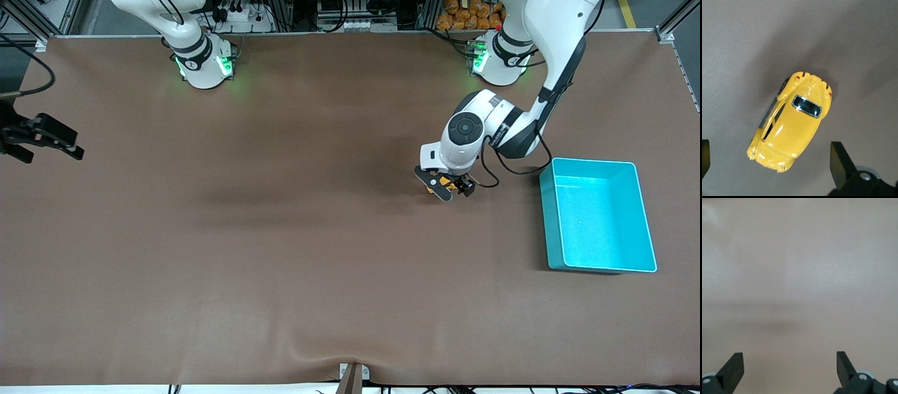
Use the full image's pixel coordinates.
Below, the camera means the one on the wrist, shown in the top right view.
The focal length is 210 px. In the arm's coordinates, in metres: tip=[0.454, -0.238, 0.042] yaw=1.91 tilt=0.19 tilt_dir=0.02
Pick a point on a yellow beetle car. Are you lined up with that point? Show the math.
Yellow beetle car: pixel (791, 124)
Spot straight below the gripper: (772, 140)
Gap right in the picture: about 0.017 m
Gap up in the picture: about 0.015 m
Picture right, in the arm's axes = (cos(yaw), sin(yaw)) = (cos(1.91), sin(1.91)) = (-0.333, 0.943)
Picture up, in the arm's axes = (-sin(yaw), cos(yaw)) = (-0.943, -0.333)
Move = gap right * picture right + gap up * picture up = 0.017 * (-0.333, 0.943) + 0.015 * (-0.943, -0.333) = (-0.020, 0.011) m
Target = tip + move = (0.454, -0.238) + (-0.020, 0.011) = (0.434, -0.227) m
Length of the move = sqrt((-0.020)^2 + 0.011^2) = 0.023 m
Lined up (within 0.02 m)? 0.023 >= 0.02, so no
